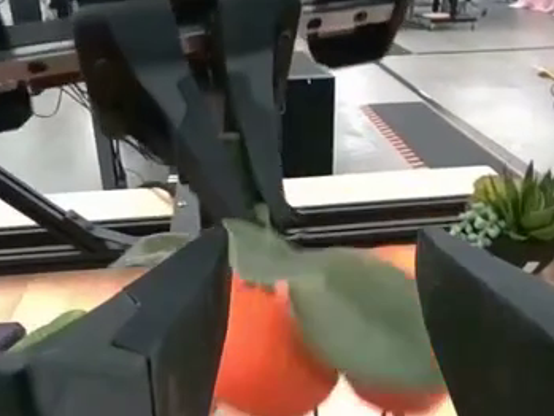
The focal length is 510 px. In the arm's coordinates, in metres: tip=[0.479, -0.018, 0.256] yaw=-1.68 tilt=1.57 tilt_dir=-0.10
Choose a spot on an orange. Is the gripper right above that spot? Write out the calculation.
Orange: at (275, 383)
Spot straight below the gripper: (324, 295)
Gap right in the image: about -0.012 m
Gap up in the image: about -0.003 m
Image right, in the arm's axes = (cos(yaw), sin(yaw)) = (cos(-1.68), sin(-1.68)) = (-0.109, -0.994)
Image up, in the arm's axes = (-sin(yaw), cos(yaw)) = (0.994, -0.109)
Move = gap right * image right + gap up * image up = -0.012 * (-0.109, -0.994) + (-0.003) * (0.994, -0.109) = (-0.002, 0.012) m
New position = tip + move = (0.479, -0.018) + (-0.002, 0.012) = (0.477, -0.006) m
Distance to move = sqrt((-0.002)^2 + 0.012^2) = 0.012 m
Lined up (within 0.02 m)? 0.012 < 0.02, so yes
